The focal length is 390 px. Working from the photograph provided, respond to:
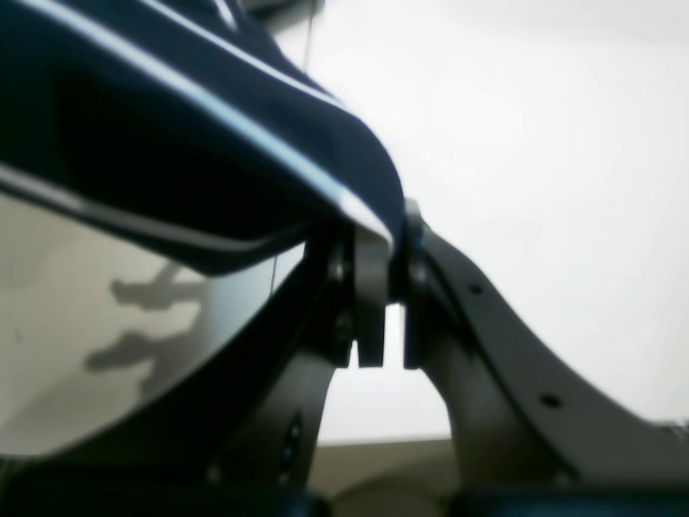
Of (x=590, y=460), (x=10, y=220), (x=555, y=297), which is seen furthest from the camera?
(x=555, y=297)

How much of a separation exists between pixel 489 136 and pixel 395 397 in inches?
8.92

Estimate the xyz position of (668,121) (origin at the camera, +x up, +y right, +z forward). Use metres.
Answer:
(0.111, 0.263, 0.291)

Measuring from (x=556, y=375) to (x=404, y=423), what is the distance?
327 millimetres

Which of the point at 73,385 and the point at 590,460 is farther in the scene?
the point at 73,385

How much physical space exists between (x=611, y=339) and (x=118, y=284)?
1.422 feet

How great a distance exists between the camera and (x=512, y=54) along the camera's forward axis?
0.811 ft

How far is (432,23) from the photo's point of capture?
0.758 ft

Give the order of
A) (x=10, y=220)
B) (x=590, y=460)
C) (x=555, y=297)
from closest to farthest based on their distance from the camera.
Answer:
1. (x=590, y=460)
2. (x=10, y=220)
3. (x=555, y=297)

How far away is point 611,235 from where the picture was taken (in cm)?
32.2

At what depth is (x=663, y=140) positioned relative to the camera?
0.973 ft

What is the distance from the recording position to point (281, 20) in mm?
218

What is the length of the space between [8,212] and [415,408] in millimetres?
316

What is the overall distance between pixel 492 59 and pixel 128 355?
1.008 ft

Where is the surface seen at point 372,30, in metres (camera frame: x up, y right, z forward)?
(0.132, 0.017, 0.227)

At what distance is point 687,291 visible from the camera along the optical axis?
37.4 cm

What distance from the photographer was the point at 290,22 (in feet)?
0.717

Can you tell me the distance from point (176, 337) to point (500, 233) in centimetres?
24.5

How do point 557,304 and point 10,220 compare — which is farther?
point 557,304

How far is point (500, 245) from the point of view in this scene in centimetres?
30.1

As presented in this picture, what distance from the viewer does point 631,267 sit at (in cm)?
34.3

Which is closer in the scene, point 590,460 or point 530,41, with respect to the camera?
point 590,460

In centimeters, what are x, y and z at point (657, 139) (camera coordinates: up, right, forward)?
(9.7, 25.6, 29.5)
